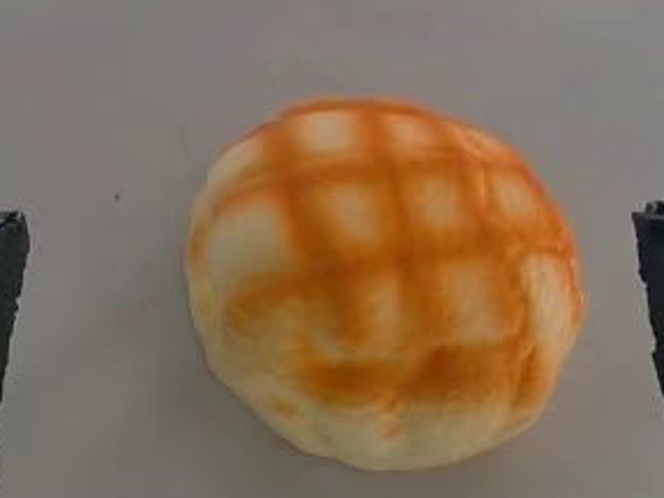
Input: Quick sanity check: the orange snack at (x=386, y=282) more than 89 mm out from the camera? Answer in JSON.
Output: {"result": true}
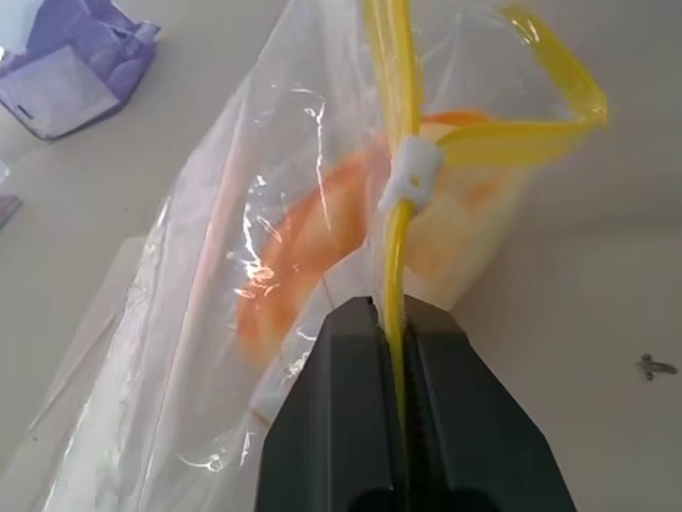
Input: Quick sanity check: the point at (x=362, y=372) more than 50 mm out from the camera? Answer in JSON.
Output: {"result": true}
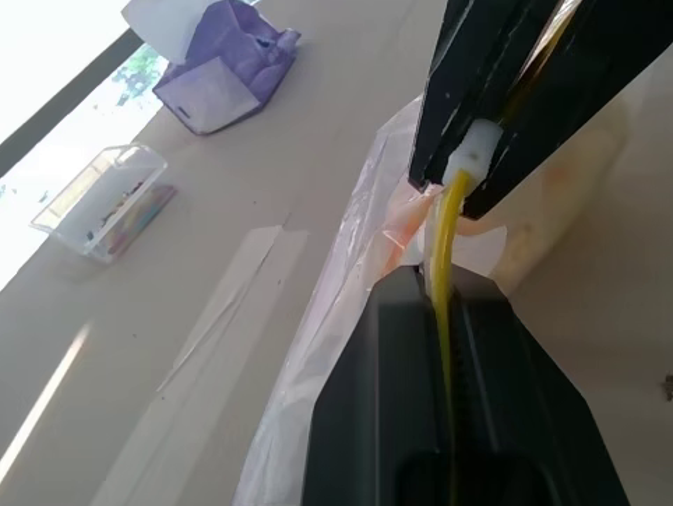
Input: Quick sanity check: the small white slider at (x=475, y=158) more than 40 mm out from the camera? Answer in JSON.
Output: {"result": true}
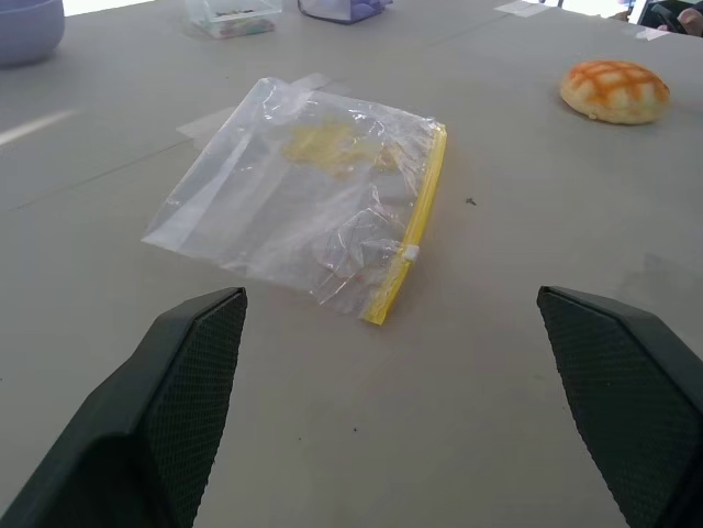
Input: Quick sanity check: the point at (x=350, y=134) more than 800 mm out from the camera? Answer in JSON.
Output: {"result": false}
